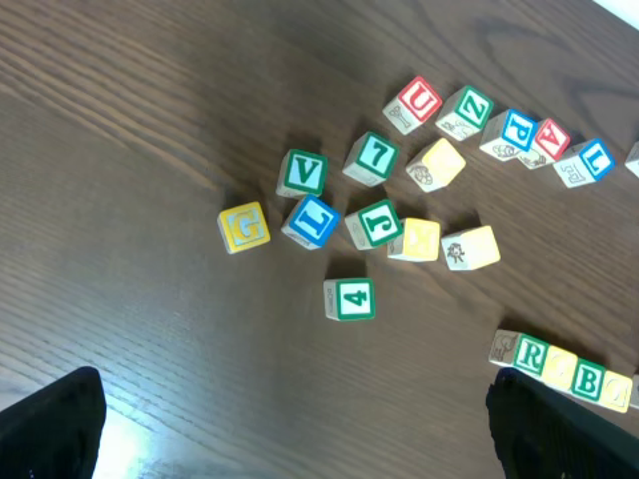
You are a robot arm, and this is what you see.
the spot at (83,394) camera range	8.5 cm
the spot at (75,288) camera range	29.9 cm
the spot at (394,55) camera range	38.9 cm
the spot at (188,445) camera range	31.2 cm
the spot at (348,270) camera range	35.9 cm
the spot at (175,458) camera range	30.8 cm
